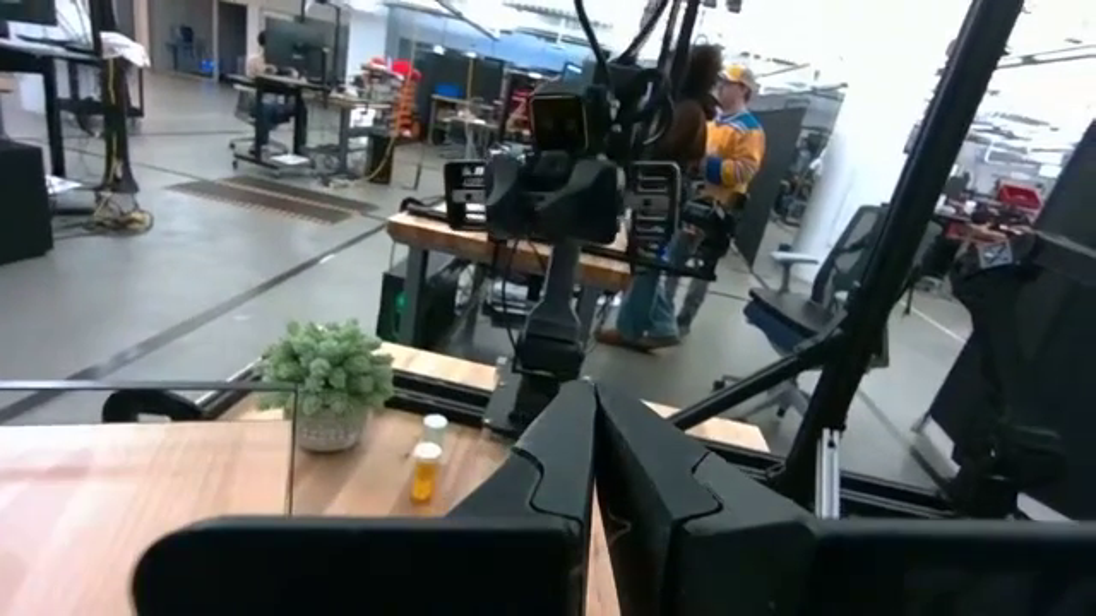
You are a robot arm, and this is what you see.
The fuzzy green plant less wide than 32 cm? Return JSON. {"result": true}
